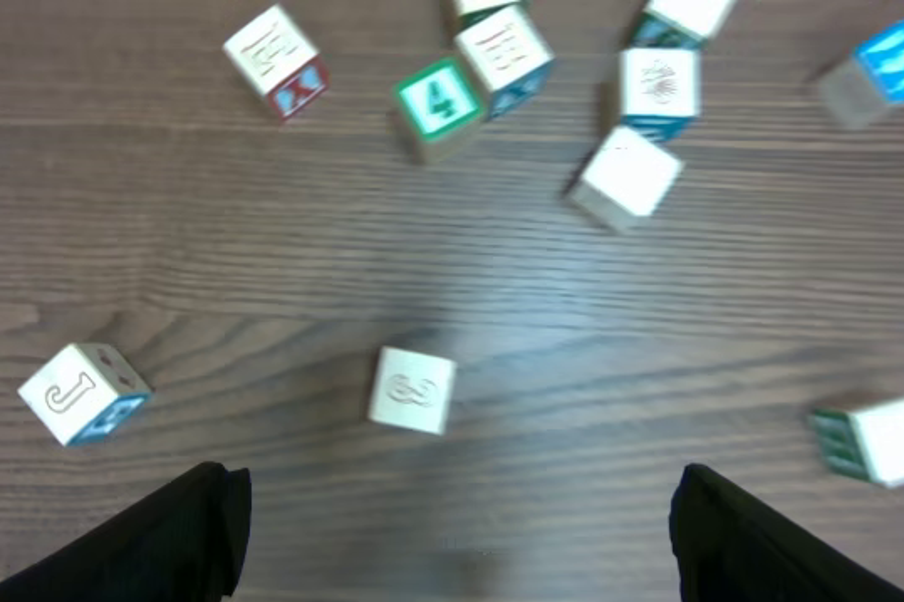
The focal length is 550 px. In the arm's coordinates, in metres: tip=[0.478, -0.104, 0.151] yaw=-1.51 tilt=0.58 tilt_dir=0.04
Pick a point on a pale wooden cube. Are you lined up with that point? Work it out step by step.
Pale wooden cube: pixel (88, 391)
Where the gripper would land: (434, 426)
Offset right in the picture ≈ -0.141 m
Offset up in the picture ≈ 0.013 m
Picture right, in the arm's axes = (cos(yaw), sin(yaw)) = (cos(-1.51), sin(-1.51)) = (0.061, -0.998)
Picture up, in the arm's axes = (-sin(yaw), cos(yaw)) = (0.998, 0.061)
Move = offset right * picture right + offset up * picture up = -0.141 * (0.061, -0.998) + 0.013 * (0.998, 0.061) = (0.004, 0.142) m
Target = tip + move = (0.478, -0.104) + (0.004, 0.142) = (0.482, 0.038) m
Length of the move = sqrt(0.004^2 + 0.142^2) = 0.142 m
Lined up (within 0.02 m)? 0.142 >= 0.02, so no
